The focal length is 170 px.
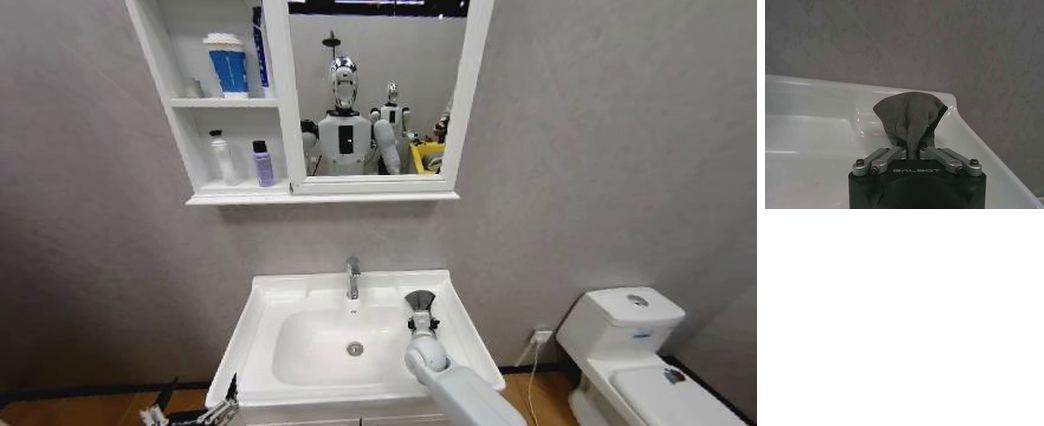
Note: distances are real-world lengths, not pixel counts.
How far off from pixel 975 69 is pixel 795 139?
38.4 centimetres

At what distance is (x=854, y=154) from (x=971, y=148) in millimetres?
195

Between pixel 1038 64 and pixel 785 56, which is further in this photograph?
pixel 1038 64

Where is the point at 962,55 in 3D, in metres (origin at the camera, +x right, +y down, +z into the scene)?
(0.130, -0.109, 0.363)

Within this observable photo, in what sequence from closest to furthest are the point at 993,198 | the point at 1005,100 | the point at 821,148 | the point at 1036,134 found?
1. the point at 993,198
2. the point at 821,148
3. the point at 1005,100
4. the point at 1036,134

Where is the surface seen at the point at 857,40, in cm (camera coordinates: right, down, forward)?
(-7.9, -11.9, 30.3)

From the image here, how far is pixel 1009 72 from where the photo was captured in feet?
1.35

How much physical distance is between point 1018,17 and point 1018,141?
38.1 centimetres

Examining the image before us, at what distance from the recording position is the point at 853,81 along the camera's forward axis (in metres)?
0.34

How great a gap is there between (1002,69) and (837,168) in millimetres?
414

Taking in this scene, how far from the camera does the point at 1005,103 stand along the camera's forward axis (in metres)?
0.46

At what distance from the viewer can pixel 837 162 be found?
0.26 metres

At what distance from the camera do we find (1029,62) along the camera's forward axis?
40.8cm

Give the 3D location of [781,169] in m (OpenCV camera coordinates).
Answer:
(-0.176, 0.094, 0.246)

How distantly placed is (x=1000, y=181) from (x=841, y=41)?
1.084 ft

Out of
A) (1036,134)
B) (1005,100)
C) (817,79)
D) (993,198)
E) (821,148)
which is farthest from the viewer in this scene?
(1036,134)

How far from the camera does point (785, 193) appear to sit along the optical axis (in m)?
0.25

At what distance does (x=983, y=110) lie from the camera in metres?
0.45

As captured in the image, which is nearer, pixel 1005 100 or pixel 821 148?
pixel 821 148

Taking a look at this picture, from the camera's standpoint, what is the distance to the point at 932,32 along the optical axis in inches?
12.82

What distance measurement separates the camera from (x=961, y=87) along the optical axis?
40.3 centimetres

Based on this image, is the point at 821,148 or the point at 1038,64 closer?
the point at 821,148

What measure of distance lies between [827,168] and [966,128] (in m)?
0.25
